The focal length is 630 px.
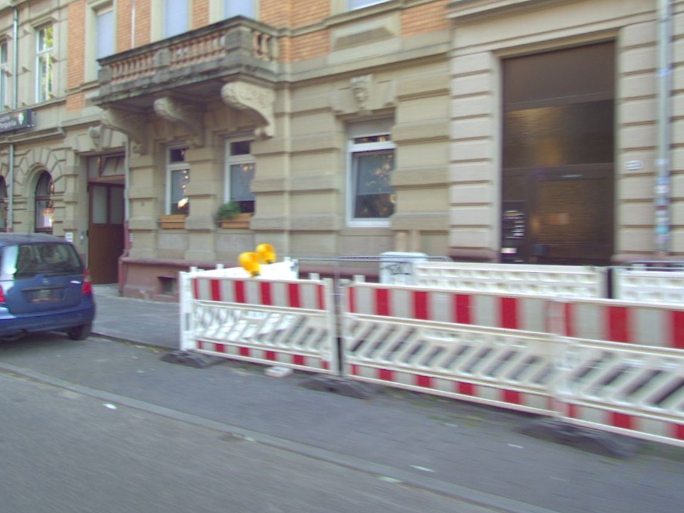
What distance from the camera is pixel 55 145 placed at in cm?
1623

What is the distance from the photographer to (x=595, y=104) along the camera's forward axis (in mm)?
8927

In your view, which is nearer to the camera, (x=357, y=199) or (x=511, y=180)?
(x=511, y=180)

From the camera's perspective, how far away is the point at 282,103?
37.0ft

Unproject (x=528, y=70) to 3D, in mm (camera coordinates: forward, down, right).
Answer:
(9306, -2604, 2658)

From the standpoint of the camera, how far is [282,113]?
37.2 feet

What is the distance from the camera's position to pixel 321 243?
11.1 meters

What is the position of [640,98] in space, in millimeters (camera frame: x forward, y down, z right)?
(8267, -1928, 3696)

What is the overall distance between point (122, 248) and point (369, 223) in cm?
898

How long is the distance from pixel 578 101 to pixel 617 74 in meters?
0.55

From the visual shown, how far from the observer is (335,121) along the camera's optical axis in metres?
10.9

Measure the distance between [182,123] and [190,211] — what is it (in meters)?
3.67

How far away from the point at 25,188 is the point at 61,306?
10825 mm

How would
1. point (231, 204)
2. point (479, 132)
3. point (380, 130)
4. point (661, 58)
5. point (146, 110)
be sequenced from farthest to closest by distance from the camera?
point (146, 110)
point (231, 204)
point (380, 130)
point (479, 132)
point (661, 58)

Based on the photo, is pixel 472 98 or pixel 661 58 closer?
pixel 661 58

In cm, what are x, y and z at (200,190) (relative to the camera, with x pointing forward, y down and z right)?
(1257, -131, -288)

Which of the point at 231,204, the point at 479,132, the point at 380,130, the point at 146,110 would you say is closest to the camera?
the point at 479,132

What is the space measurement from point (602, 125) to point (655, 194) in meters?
1.18

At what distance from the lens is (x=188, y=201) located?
42.0ft

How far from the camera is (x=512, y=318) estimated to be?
5.35 metres

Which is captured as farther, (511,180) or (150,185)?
(150,185)

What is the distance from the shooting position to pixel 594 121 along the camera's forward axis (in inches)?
348

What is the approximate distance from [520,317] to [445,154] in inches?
193
